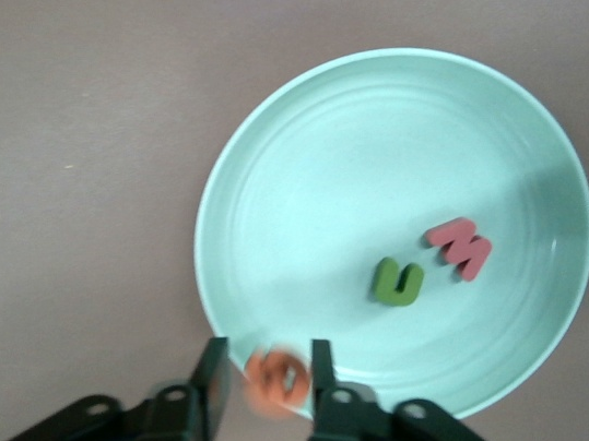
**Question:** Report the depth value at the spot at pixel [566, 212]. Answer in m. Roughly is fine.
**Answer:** 0.21 meters

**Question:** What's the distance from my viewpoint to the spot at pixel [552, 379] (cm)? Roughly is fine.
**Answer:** 25 centimeters

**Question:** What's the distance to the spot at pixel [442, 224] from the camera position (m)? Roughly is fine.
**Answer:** 0.23 meters

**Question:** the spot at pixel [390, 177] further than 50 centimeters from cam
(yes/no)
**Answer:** no

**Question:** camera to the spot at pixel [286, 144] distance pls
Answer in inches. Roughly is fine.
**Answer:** 9 inches

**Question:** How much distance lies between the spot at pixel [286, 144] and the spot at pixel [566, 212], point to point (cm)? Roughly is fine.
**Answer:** 15 centimeters

